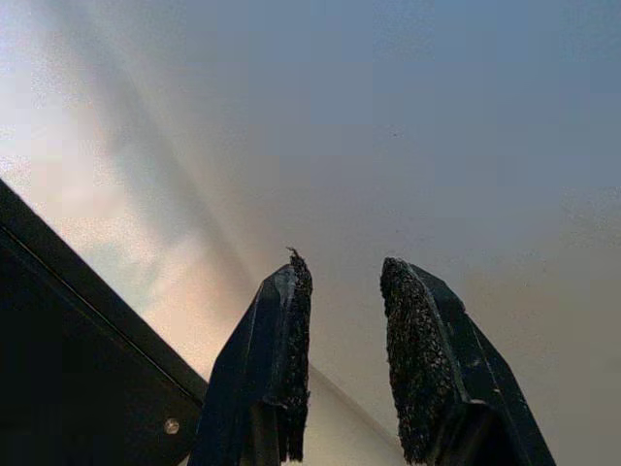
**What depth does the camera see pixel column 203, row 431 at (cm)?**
about 6.9 cm

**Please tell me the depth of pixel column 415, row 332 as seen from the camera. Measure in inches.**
about 3.4 in

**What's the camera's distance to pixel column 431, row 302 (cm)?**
about 8.6 cm

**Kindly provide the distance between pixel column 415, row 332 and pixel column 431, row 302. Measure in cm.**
about 0.7 cm

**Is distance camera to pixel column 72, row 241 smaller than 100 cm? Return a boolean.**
true

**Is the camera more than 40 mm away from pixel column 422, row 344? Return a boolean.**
true

